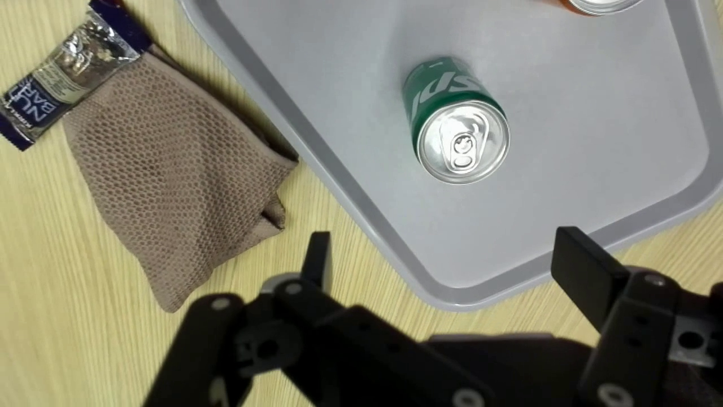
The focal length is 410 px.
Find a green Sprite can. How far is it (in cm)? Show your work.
Location: (455, 115)
Opposite edges: (412, 133), (499, 105)
Span in pixels = √((499 - 412)² + (133 - 105)²) = 91 px
True span ≈ 5.1 cm
Depth = focal length · true span / span in pixels = 410 · 5.1 / 91 = 23.0 cm
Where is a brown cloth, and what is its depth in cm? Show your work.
Location: (184, 174)
Opposite edges: (110, 78), (241, 251)
Span in pixels = √((241 - 110)² + (251 - 78)²) = 217 px
True span ≈ 18.1 cm
Depth = focal length · true span / span in pixels = 410 · 18.1 / 217 = 34.2 cm
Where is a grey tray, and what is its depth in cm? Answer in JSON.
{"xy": [603, 83], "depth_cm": 32.2}
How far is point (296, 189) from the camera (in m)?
0.380
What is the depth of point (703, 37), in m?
0.290
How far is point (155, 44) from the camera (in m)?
0.319
